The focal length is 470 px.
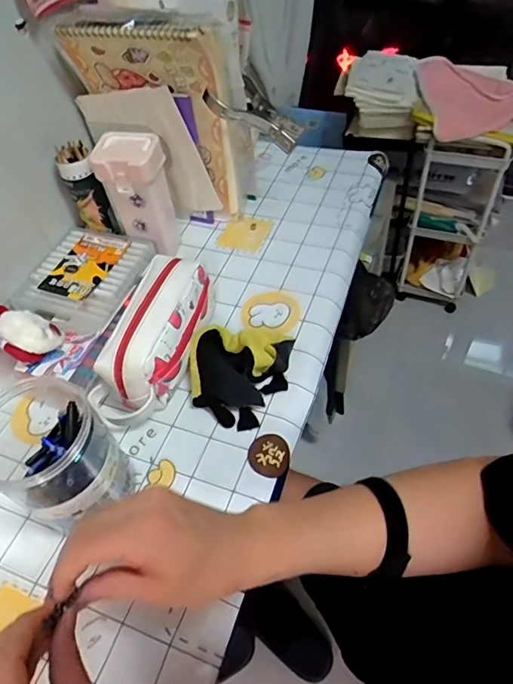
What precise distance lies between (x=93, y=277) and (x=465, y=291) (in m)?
1.40

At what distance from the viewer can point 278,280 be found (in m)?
0.69

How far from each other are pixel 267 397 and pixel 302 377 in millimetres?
56

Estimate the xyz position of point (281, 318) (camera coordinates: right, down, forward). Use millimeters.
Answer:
(35, -32, 641)

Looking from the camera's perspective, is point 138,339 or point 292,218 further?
point 292,218

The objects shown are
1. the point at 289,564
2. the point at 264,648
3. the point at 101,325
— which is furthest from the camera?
the point at 264,648

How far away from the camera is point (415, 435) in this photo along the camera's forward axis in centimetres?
143.6

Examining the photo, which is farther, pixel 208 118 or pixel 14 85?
pixel 208 118

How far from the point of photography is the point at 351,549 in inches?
14.71

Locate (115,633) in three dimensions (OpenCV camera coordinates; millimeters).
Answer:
(-127, 262, 420)

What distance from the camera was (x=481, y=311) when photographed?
5.698 ft

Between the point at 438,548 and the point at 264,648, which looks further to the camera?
the point at 264,648

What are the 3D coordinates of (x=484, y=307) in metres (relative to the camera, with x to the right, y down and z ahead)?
(0.848, -0.128, 1.735)

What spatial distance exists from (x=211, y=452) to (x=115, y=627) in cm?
18.6

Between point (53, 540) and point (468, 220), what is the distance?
1.41 metres

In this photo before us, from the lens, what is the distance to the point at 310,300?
2.147ft

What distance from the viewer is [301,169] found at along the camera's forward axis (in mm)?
855

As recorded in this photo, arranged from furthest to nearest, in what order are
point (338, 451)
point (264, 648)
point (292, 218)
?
point (338, 451) → point (264, 648) → point (292, 218)

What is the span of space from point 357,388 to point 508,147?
0.77 meters

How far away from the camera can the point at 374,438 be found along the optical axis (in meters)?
1.42

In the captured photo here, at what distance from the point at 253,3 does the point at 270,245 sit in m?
0.96

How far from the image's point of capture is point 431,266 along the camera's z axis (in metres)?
1.62

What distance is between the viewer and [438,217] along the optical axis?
4.767ft
